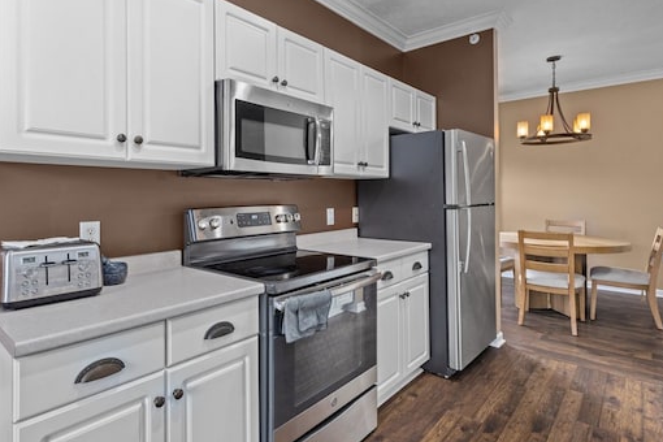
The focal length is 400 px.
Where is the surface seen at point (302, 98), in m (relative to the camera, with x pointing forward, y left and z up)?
(2.18, 0.17, 0.68)

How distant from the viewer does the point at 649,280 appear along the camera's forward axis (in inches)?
153

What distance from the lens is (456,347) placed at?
2.82 m

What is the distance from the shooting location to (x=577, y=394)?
265cm

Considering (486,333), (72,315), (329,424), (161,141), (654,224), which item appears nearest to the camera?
(72,315)

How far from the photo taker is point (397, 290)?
8.15 feet

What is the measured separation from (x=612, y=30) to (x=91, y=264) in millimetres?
4505

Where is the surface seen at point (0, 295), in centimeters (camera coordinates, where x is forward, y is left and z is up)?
(116, 100, -23)

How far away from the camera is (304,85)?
7.33 ft

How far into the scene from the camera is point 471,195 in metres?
2.87

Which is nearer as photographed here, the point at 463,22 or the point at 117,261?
the point at 117,261

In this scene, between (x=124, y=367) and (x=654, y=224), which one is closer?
(x=124, y=367)

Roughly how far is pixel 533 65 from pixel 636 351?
9.93 feet

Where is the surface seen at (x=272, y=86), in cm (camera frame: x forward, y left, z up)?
(204, 31, 70)

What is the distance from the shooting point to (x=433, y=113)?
3590 mm

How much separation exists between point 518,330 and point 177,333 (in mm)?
3373

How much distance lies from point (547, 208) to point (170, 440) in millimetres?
5551

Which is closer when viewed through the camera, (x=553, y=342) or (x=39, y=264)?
(x=39, y=264)

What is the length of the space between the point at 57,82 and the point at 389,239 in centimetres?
228

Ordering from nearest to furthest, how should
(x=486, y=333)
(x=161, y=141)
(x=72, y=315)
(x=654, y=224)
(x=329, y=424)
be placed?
(x=72, y=315) < (x=161, y=141) < (x=329, y=424) < (x=486, y=333) < (x=654, y=224)

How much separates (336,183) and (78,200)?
5.84 ft

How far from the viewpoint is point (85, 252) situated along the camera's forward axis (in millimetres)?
1313

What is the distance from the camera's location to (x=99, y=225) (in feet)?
5.41
